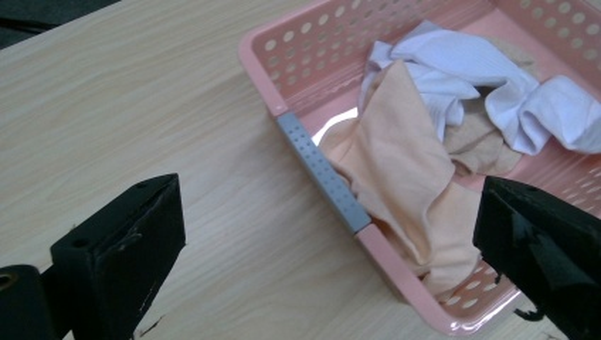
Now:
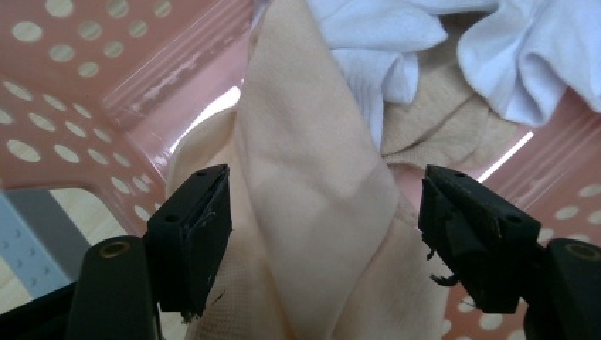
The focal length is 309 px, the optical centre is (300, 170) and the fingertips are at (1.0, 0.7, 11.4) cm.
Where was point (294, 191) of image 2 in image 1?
[397, 156]
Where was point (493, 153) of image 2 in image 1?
[507, 167]
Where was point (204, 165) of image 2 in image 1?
[335, 147]
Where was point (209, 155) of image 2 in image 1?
[338, 142]
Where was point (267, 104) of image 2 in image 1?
[382, 113]
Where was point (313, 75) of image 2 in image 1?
[411, 101]
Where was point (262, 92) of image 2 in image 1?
[380, 107]
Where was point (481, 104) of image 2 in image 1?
[499, 135]
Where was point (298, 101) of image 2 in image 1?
[403, 111]
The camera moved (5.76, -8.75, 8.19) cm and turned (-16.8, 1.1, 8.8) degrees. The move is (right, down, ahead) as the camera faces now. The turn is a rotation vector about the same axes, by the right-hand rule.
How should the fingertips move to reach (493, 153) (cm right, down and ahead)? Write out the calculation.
In image 1: (507, 167)
Lens distortion: small
Without the rotation = (507, 167) rotated by (16.8, -1.1, -8.8) degrees = (501, 41)
Disparity in y = 41 - 153 = -112 px
Pixels from centre = 41 - 170 = -129 px
Depth = (focal length * move down - pixels from centre * move ahead) / disparity = (309 * (-8.75) - (-129) * 8.19) / (-112) = (-2703.75 - (-1056.51)) / (-112) = -1647.24 / (-112) = 14.7 cm
Right of the camera = (x - centre x) * depth / focal length = (493 - 300) * 14.7 / 309 = 9.2 cm
Down from the camera = (y - centre y) * depth / focal length = (153 - 170) * 14.7 / 309 = -0.8 cm
From the fingertips = (right, down, depth) - fingertips = (9.2, -0.8, 14.7) - (1.0, 0.7, 11.4) = (8.2, -1.5, 3.3) cm
Between the fingers? no
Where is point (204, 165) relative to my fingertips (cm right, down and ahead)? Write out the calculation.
In image 1: (335, 147)
Lens distortion: small
Without the rotation = (335, 147) rotated by (16.8, -1.1, -8.8) degrees = (320, 46)
Disparity in y = 46 - 165 = -119 px
Pixels from centre = 46 - 170 = -124 px
Depth = (focal length * move down - pixels from centre * move ahead) / disparity = (309 * (-8.75) - (-124) * 8.19) / (-119) = (-2703.75 - (-1015.56)) / (-119) = -1688.19 / (-119) = 14.2 cm
Right of the camera = (x - centre x) * depth / focal length = (204 - 300) * 14.2 / 309 = -4.4 cm
Down from the camera = (y - centre y) * depth / focal length = (165 - 170) * 14.2 / 309 = -0.2 cm
From the fingertips = (right, down, depth) - fingertips = (-4.4, -0.2, 14.2) - (1.0, 0.7, 11.4) = (-5.4, -0.9, 2.8) cm
Between the fingers? no
